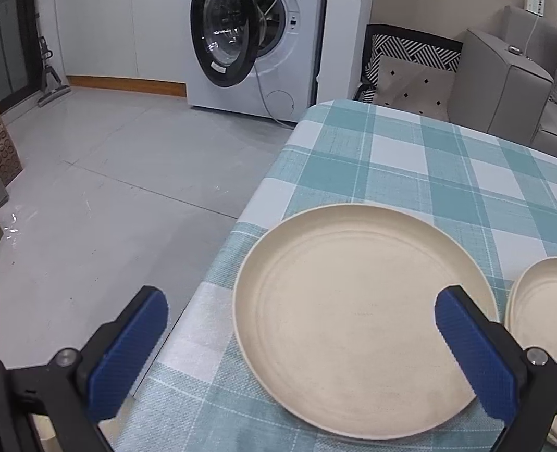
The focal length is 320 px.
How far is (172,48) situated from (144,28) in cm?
22.1

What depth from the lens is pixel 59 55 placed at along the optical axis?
1.593m

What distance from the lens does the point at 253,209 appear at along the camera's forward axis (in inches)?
12.31

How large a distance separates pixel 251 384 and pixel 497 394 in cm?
16.2

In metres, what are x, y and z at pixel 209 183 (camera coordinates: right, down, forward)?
(-0.239, -0.143, 1.075)

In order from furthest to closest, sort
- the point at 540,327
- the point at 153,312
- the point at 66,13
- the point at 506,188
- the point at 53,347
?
the point at 66,13, the point at 53,347, the point at 506,188, the point at 540,327, the point at 153,312

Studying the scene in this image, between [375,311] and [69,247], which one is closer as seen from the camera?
[375,311]

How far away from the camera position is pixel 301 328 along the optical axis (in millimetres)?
219

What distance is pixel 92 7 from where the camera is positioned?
1.310 meters

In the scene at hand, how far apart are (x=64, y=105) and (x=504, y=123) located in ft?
7.363

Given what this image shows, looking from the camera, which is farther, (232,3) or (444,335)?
(232,3)

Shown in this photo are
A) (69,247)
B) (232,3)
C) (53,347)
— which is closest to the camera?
(53,347)

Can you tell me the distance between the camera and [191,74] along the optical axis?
1325mm

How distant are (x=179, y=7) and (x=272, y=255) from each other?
1.476m

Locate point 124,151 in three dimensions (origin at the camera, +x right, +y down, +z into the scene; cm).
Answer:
(-64.8, -29.3, 119.9)

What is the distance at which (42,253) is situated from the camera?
0.814 meters

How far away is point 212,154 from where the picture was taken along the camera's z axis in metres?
1.197

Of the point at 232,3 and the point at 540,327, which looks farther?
the point at 232,3

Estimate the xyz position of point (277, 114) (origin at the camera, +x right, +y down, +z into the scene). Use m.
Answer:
(-0.008, -0.480, 1.322)

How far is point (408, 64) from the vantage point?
57.33 inches

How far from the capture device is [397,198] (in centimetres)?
33.2

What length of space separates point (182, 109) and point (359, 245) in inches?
57.13

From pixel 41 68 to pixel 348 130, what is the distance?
7.089 feet
